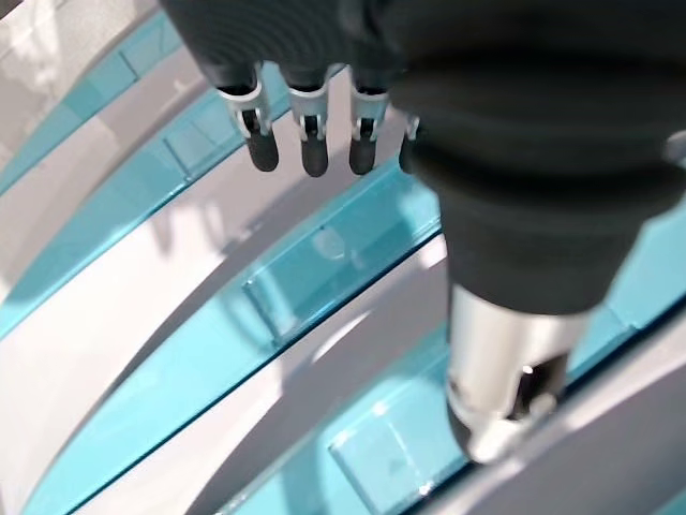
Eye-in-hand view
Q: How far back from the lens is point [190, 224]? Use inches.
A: roughly 9.3 inches
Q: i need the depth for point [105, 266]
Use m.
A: roughly 0.247 meters
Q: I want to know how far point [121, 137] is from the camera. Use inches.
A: roughly 11.1 inches
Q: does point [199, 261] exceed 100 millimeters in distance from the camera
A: yes
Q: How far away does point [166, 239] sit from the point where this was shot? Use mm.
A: roughly 239 millimeters
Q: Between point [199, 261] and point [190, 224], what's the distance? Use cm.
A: roughly 3.0 centimeters
